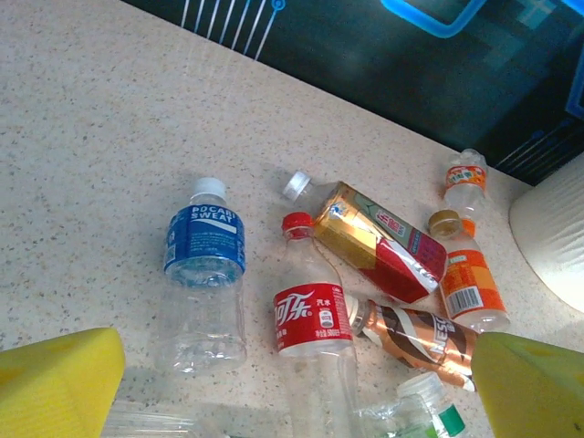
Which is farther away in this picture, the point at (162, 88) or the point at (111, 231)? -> The point at (162, 88)
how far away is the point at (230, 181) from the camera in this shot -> ~383 mm
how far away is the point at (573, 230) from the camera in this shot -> ~493 mm
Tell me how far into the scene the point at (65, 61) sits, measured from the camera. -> ~373 mm
